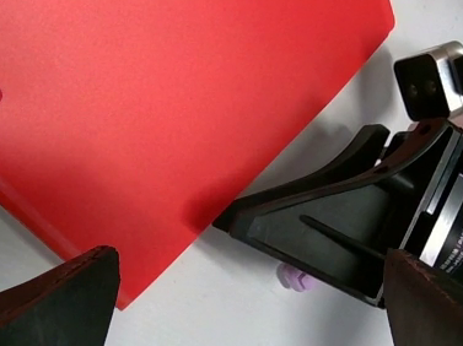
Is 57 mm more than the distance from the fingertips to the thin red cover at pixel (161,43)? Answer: No.
